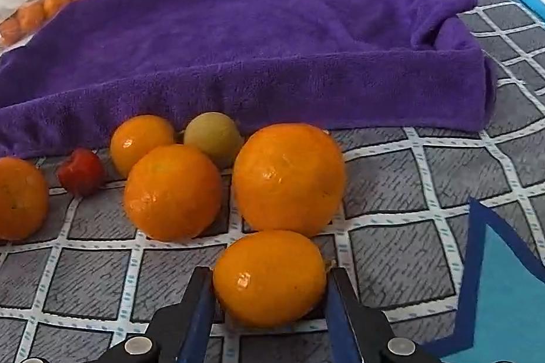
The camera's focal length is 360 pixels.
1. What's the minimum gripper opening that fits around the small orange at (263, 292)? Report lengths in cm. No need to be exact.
It measures about 4 centimetres.
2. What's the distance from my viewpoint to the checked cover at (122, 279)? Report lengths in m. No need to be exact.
About 0.13 metres from the camera.
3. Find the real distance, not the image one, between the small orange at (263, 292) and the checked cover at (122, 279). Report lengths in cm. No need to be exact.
Close to 7 centimetres.
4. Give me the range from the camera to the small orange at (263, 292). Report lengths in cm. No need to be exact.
10 centimetres or so.
